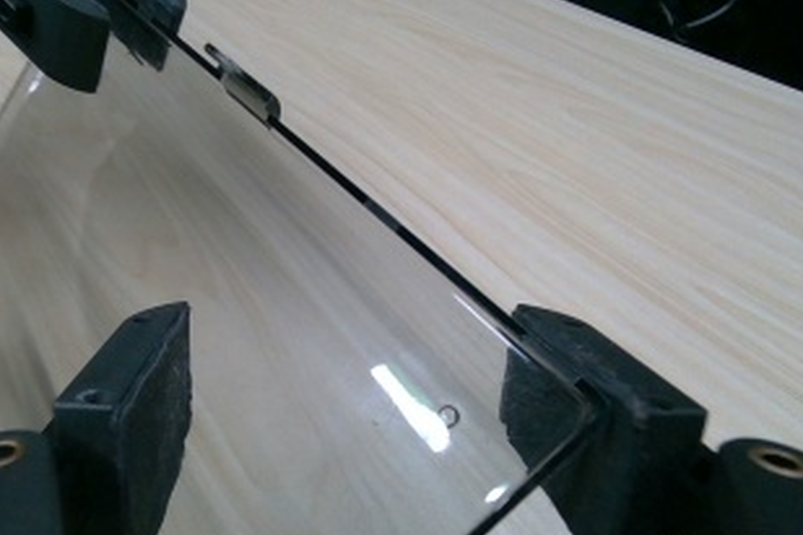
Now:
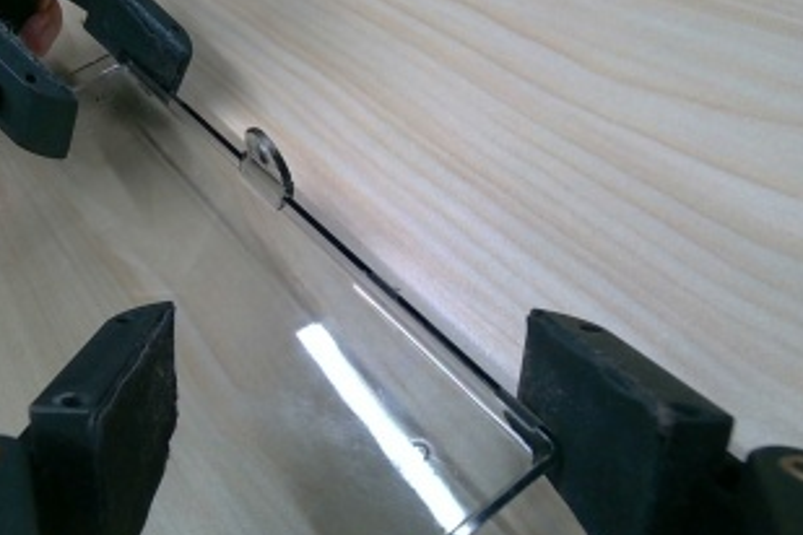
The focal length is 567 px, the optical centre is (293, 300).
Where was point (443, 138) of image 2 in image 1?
[411, 310]
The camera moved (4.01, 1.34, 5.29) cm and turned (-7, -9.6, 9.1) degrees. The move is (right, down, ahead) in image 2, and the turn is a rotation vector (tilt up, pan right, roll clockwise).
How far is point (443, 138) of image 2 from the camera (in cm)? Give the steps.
Same point in image 1: (411, 310)
Lens distortion: small
Without the rotation = (411, 310) rotated by (7, 9.6, -9.1) degrees = (510, 212)
Parallax in y = 212 - 138 = 74 px
Pixels from centre = 212 - 300 = -88 px
Depth = (focal length * move down - pixels from centre * move ahead) / parallax = (567 * 1.34 - (-88) * 5.29) / 74 = (759.78 - (-465.52)) / 74 = 1225.3 / 74 = 16.6 cm
